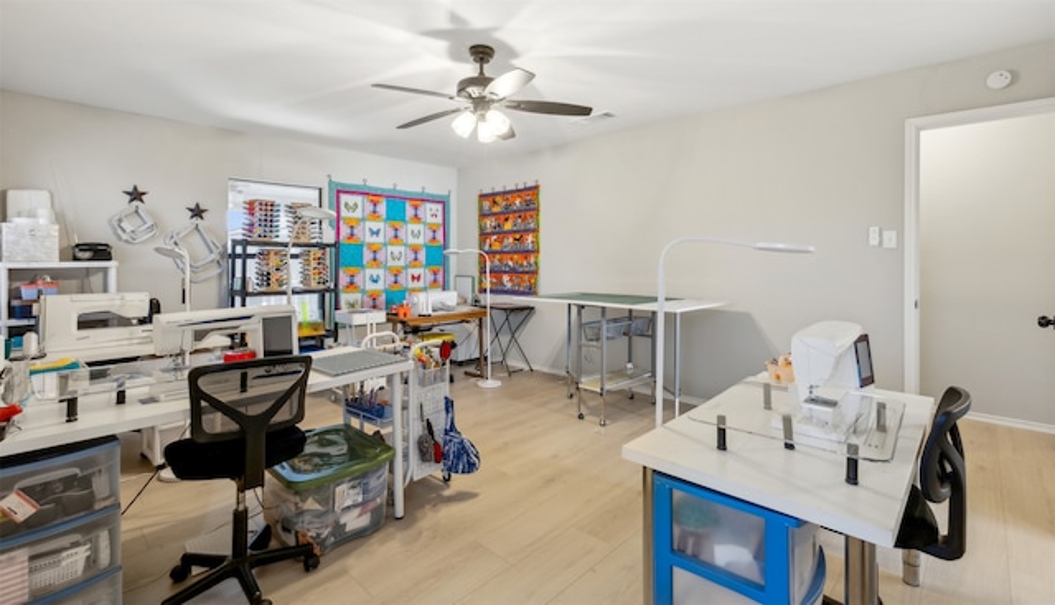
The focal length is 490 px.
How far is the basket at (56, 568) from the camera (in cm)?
145.6
